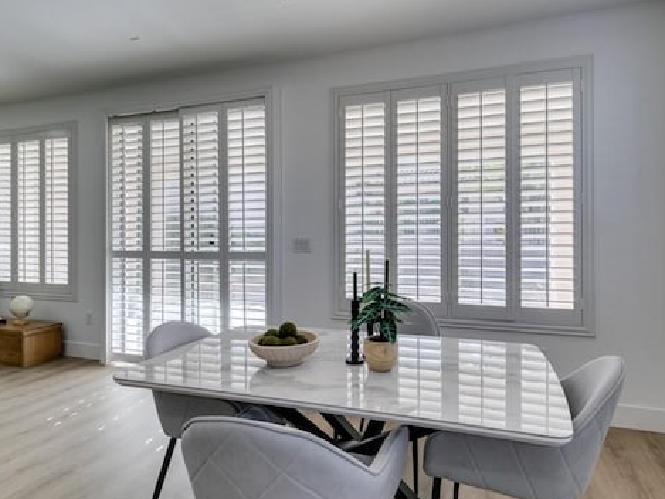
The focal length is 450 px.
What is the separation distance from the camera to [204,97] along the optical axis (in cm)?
404

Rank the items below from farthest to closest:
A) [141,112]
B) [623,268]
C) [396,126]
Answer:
[141,112], [396,126], [623,268]

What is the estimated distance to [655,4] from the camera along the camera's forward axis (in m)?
2.61

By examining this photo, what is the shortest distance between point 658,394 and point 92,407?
389 cm

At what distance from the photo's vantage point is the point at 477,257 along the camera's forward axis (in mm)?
3087

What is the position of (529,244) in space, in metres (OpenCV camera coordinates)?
(1.32, -0.03, 2.94)

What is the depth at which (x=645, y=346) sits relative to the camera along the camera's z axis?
2.74m

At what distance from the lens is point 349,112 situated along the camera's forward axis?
3.47 meters

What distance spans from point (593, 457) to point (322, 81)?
122 inches

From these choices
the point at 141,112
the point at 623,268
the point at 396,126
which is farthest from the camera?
the point at 141,112

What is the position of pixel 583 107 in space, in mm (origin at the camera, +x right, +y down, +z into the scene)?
(1623, -921, 2781)

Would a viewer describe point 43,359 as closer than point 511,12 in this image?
No

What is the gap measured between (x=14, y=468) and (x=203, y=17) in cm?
290

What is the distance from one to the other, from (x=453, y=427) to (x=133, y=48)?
11.8 feet

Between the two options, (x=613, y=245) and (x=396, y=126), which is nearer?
(x=613, y=245)

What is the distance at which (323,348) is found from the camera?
2083mm

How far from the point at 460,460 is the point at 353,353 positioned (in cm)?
54

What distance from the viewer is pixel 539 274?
9.61 feet

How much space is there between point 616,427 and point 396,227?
1.93 metres

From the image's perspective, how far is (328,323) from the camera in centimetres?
364

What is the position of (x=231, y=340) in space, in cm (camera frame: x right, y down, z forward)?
(-49, 45, 227)

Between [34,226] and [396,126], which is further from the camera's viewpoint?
[34,226]

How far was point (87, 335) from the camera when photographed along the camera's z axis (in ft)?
15.8
